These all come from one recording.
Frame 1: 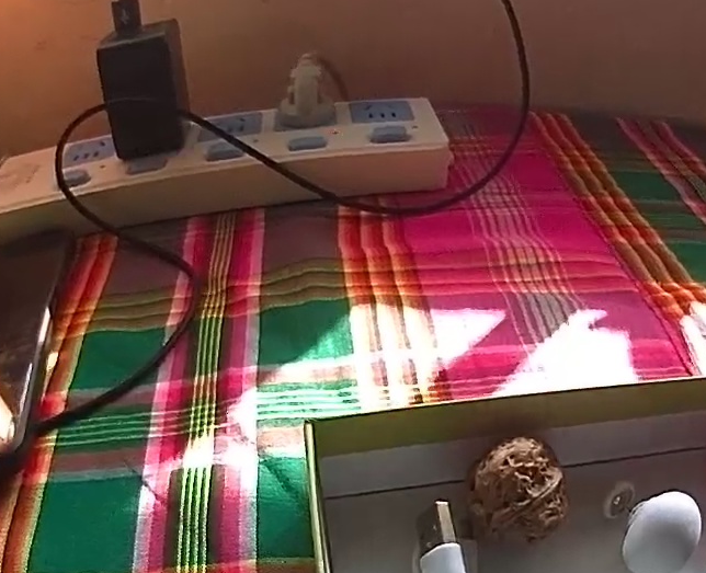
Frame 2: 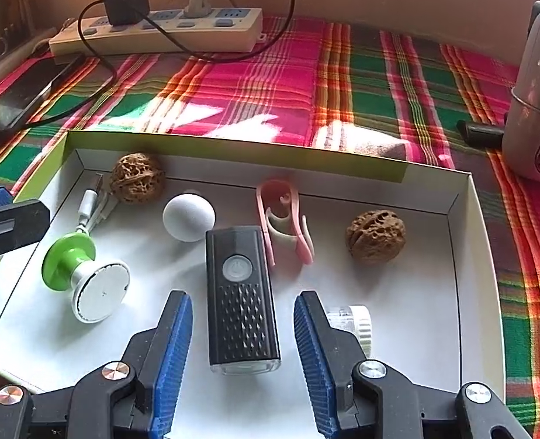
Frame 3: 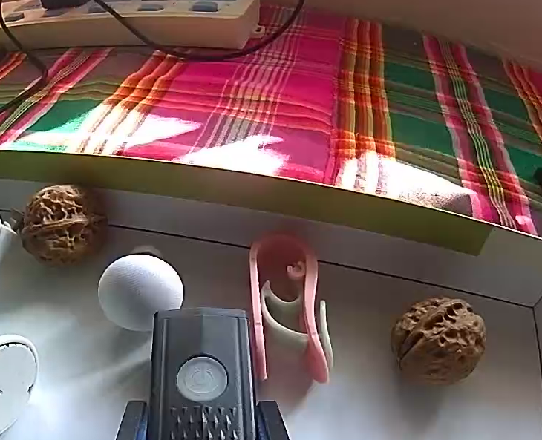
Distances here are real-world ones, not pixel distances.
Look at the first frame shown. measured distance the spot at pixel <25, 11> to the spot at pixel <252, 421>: 34.7 cm
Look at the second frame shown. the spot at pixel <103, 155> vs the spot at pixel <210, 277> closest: the spot at pixel <210, 277>
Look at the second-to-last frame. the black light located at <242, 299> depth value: 14.3 cm
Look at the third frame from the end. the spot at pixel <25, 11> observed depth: 39.0 cm
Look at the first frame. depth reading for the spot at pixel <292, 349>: 25.1 cm
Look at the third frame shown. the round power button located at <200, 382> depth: 10.7 cm
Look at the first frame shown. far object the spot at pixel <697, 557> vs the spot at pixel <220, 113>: the spot at pixel <220, 113>
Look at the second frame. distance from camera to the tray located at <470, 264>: 15.8 cm
